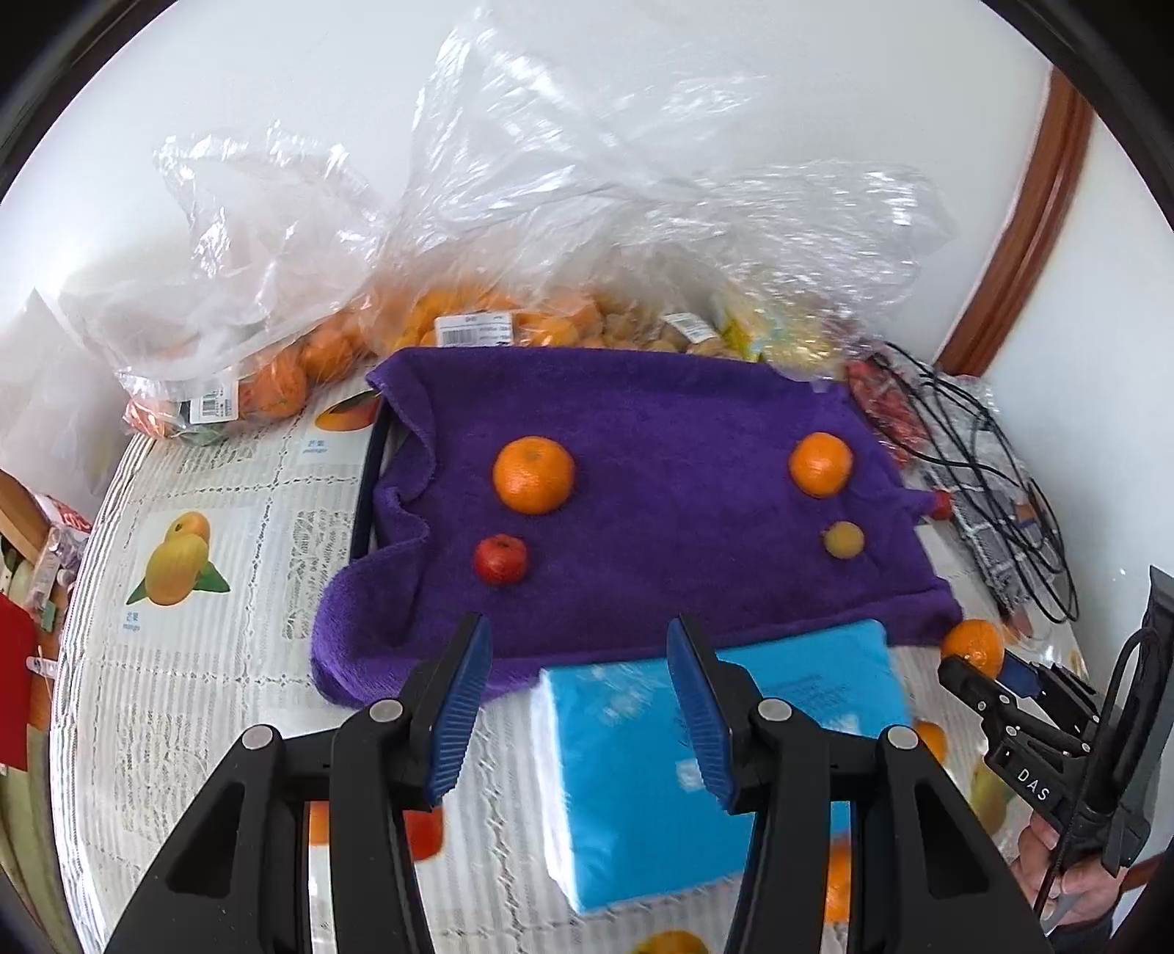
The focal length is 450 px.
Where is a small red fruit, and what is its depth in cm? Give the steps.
Location: (499, 558)
Edge pixels: (473, 559), (527, 559)
Span in the image = 527 - 473 = 54 px
True span ≈ 2.5 cm
Depth = focal length × true span / span in the image = 450 × 2.5 / 54 = 20.8 cm
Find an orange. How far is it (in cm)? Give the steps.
Location: (532, 468)
Edge pixels: (492, 475), (574, 475)
Span in the image = 574 - 492 = 82 px
True span ≈ 4.2 cm
Depth = focal length × true span / span in the image = 450 × 4.2 / 82 = 23.0 cm
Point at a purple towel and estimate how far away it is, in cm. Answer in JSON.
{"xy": [682, 514], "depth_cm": 25.8}
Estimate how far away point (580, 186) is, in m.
0.13
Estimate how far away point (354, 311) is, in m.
0.26
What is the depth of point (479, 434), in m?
0.27
